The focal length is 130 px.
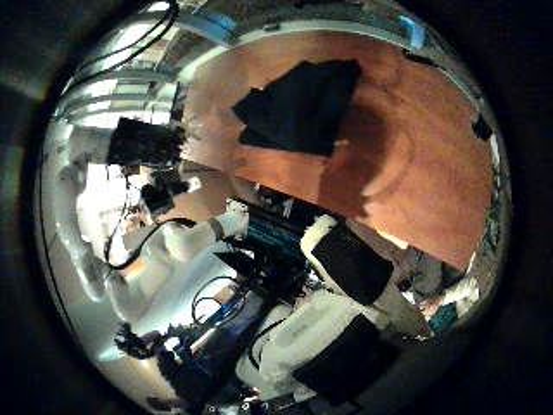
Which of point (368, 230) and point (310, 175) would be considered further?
point (368, 230)

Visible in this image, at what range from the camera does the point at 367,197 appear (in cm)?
28.6

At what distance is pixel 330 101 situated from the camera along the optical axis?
0.231 meters

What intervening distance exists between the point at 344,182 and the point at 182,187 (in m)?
0.378

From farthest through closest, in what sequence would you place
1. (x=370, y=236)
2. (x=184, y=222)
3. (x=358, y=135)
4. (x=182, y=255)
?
(x=370, y=236) → (x=184, y=222) → (x=182, y=255) → (x=358, y=135)

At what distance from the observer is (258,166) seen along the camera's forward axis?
1.395 ft

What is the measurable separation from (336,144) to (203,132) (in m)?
0.579

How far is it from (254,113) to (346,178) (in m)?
0.308

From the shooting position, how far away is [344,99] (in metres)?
0.205

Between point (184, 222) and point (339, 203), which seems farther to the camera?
point (184, 222)

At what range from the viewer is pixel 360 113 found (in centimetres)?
24.0

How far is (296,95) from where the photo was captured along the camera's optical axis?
0.271 meters

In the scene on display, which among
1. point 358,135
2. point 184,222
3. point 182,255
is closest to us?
point 358,135

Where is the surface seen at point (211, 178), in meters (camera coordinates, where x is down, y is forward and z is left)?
(-0.352, 1.719, 0.844)

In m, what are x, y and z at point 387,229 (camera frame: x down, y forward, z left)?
(0.067, 0.269, -0.308)

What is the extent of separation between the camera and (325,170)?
325 mm

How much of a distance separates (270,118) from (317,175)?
0.208 metres

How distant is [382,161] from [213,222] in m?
0.567

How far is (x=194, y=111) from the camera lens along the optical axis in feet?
1.762

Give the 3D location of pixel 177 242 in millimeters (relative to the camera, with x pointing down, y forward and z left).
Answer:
(123, 346, 299)

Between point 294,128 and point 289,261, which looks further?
point 289,261

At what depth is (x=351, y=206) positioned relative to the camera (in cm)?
31.1

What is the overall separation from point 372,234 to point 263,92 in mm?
1232
